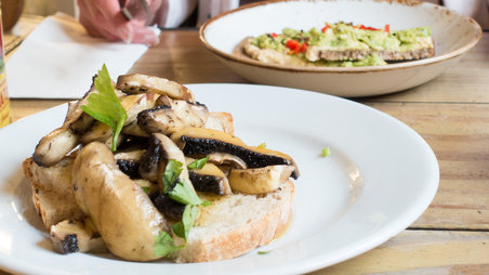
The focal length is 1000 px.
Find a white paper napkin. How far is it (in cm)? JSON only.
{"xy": [65, 60], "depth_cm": 86.4}
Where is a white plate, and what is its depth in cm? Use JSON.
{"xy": [345, 10], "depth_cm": 94.8}
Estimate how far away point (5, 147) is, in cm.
65.3
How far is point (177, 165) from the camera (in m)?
0.572
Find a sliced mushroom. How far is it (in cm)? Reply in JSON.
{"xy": [229, 146], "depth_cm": 60.4}
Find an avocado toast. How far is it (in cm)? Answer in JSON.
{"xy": [340, 46], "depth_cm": 80.8}
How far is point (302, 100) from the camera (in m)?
0.725
